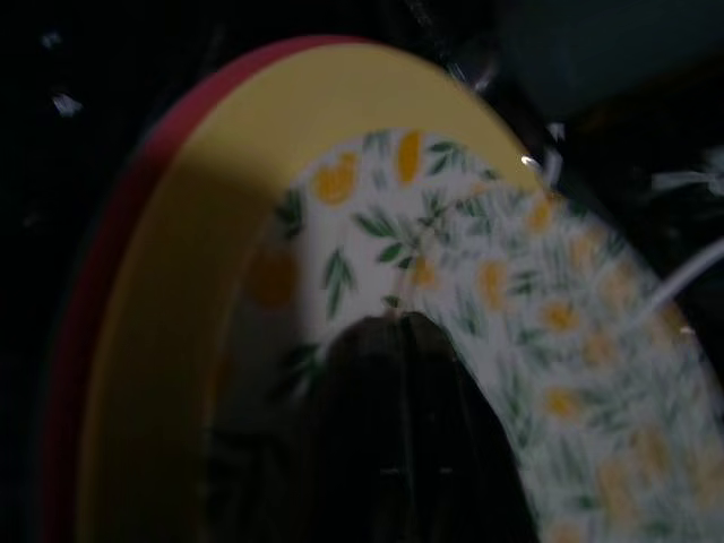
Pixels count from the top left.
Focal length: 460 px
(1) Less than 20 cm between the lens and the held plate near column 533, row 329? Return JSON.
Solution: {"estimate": true}
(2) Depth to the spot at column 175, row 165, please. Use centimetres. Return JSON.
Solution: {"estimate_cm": 8.0}
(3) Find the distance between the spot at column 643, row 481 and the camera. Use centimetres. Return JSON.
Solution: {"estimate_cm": 14.5}
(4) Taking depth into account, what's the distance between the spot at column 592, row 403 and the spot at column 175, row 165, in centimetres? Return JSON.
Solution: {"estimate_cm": 14.4}
